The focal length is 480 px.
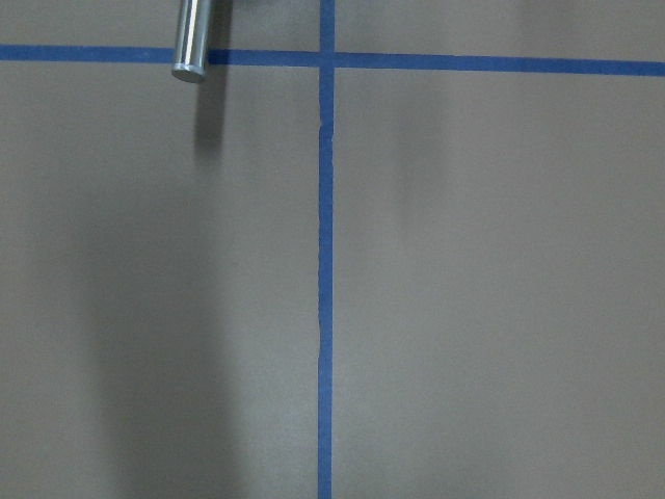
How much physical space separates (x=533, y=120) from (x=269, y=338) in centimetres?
23.8

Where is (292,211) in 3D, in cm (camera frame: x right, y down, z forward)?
(-2.8, -2.5, 32.8)

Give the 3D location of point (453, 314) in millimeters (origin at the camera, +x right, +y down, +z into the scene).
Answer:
(85, 47, 341)

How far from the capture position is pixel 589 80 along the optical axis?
1.100ft

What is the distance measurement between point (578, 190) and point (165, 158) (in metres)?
0.29

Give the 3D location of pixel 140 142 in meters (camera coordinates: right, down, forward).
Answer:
(-0.128, -0.070, 0.318)

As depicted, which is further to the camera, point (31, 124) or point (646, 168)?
point (646, 168)

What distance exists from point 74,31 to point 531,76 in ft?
1.00

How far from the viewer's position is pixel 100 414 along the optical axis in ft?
1.08

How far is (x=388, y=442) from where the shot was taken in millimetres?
345

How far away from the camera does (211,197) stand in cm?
32.4

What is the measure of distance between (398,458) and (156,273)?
0.706ft

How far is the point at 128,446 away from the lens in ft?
1.09

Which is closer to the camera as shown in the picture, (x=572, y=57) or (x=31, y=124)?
(x=31, y=124)

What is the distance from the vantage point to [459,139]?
0.33 metres

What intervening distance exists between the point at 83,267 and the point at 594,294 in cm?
35.8

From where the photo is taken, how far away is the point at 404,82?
327 millimetres

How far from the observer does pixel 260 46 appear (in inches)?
12.54

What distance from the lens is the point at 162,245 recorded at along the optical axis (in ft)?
1.06

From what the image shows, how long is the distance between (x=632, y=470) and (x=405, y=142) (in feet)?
0.98
